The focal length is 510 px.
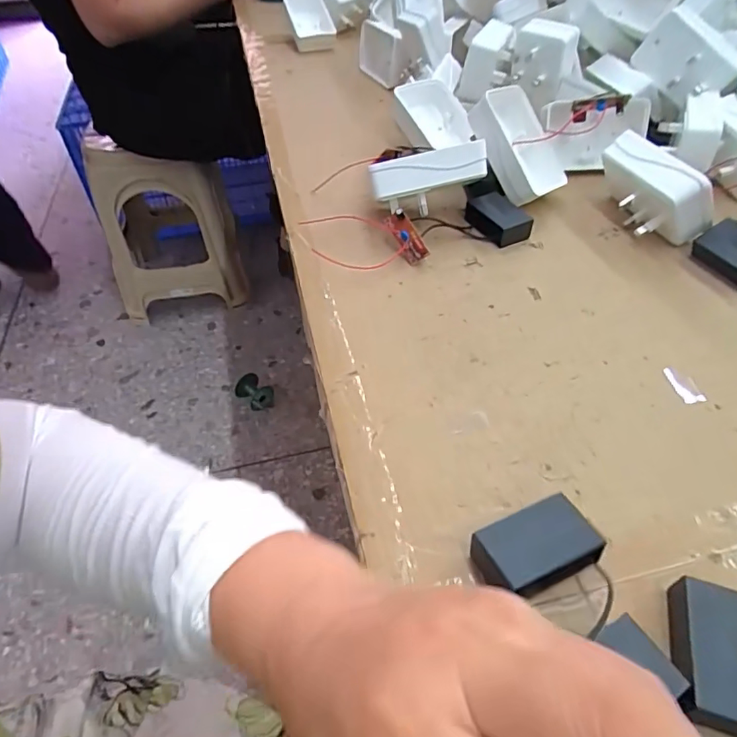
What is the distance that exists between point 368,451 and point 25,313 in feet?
5.52

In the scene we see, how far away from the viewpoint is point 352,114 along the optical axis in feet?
2.28

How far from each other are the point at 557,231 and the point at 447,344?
158 millimetres

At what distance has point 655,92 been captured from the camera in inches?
19.02

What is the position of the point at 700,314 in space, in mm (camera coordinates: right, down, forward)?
(221, -36, 336)

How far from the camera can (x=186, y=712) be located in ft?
1.14

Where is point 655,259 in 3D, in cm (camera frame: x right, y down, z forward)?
(21.4, -8.1, 37.7)

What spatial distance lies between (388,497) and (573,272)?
0.23m

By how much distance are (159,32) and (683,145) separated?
0.95m

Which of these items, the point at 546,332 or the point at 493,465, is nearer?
the point at 493,465

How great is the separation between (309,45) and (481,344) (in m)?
0.61

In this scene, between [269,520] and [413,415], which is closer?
[269,520]

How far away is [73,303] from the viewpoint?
158.3 cm

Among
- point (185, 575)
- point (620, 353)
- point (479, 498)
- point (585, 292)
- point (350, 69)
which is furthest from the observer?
point (350, 69)

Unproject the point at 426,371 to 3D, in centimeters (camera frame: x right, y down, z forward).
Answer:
(3.5, 0.2, 30.3)

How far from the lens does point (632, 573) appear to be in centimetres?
22.1

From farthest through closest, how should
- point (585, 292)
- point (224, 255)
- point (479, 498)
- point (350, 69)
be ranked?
1. point (224, 255)
2. point (350, 69)
3. point (585, 292)
4. point (479, 498)

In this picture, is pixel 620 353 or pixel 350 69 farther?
pixel 350 69

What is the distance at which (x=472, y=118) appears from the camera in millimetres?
416

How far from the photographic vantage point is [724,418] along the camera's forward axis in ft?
0.90

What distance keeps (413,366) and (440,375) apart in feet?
0.06

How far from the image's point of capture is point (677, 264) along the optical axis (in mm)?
372

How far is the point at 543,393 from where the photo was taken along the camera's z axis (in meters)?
0.29
